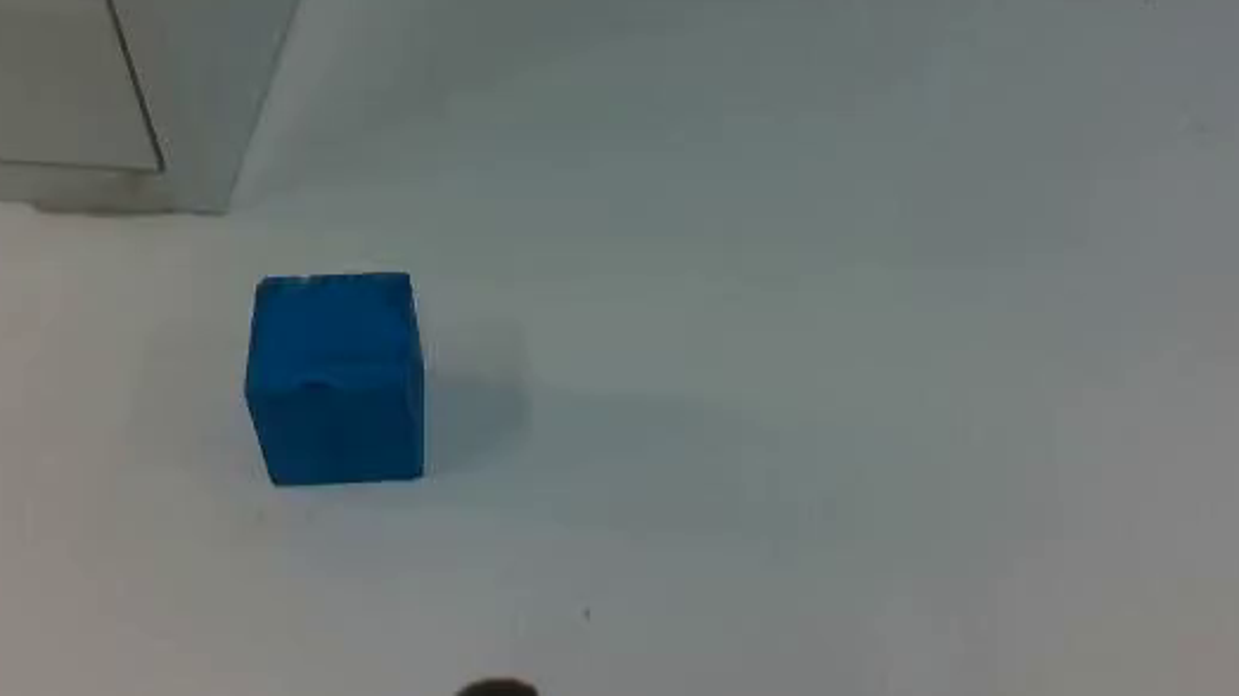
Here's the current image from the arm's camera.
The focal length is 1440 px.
<question>Tell me if the blue block is wider than 10 cm.</question>
<answer>nope</answer>
